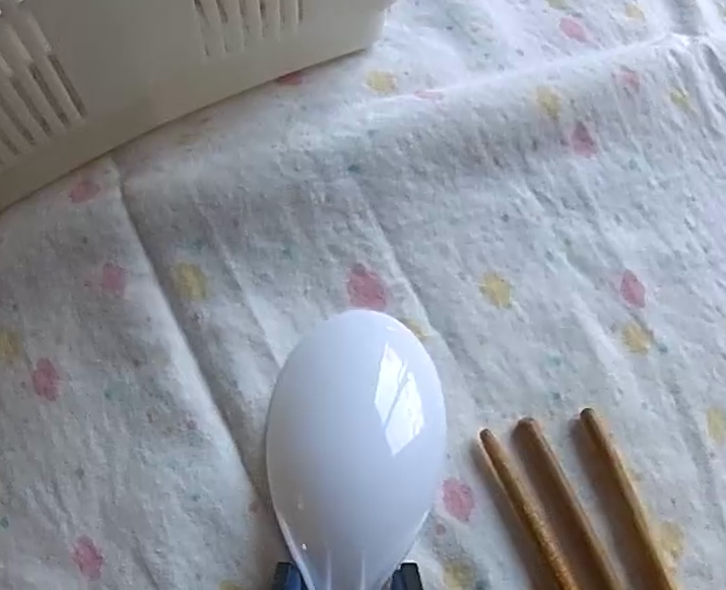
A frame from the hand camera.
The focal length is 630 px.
How much further from the camera does the point at [725, 270] appear to be than the point at [309, 553], in mm? Digits only. -> 36
From where this photo was taken, how far away is the point at [11, 264], in mm? Digits only. -> 135
Is the point at [717, 435] in excess of 200 mm from the lens? (yes/no) -> no
camera to the point at [447, 435] distance pls
Report lengths in mm. Digits only. -> 132
